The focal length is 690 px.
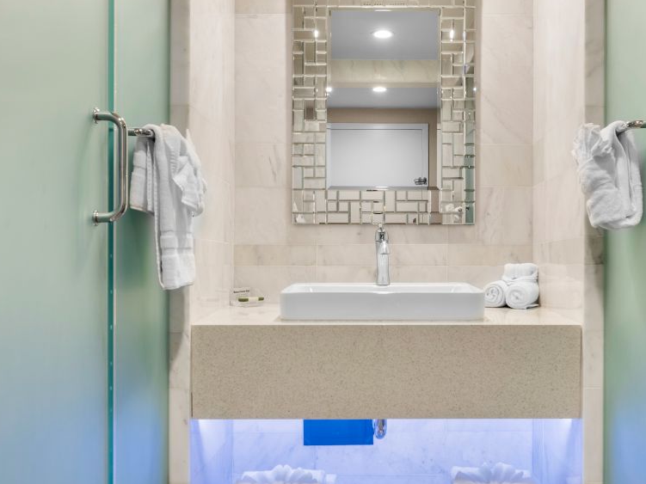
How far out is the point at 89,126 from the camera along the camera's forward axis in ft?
5.00

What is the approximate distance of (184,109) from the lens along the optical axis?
2082 mm

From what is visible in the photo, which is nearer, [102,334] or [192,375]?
[102,334]

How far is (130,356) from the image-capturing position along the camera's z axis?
5.66ft

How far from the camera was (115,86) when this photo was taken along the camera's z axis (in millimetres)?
1653

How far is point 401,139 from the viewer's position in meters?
2.64

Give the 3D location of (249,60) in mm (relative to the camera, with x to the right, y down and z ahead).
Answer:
(-275, -685, 2705)

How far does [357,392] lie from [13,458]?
3.29 feet

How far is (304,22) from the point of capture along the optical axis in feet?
8.80

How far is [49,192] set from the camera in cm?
133

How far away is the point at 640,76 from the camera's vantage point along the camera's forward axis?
1696 millimetres

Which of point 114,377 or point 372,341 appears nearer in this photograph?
point 114,377

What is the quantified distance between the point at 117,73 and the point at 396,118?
1237mm

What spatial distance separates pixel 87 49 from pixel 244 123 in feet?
3.90

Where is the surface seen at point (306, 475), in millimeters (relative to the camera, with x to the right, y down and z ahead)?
(-55, 788, 2268)

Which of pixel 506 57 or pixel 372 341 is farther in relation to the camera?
pixel 506 57

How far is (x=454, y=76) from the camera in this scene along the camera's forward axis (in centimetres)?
264

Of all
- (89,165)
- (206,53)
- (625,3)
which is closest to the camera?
(89,165)

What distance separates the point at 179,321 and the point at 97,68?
2.52 ft

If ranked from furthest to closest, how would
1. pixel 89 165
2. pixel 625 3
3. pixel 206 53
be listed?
pixel 206 53 → pixel 625 3 → pixel 89 165

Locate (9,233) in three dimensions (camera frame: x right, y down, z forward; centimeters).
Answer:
(-51, -1, 118)

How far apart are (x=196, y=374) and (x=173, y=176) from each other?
627mm

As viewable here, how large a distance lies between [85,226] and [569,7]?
1588mm
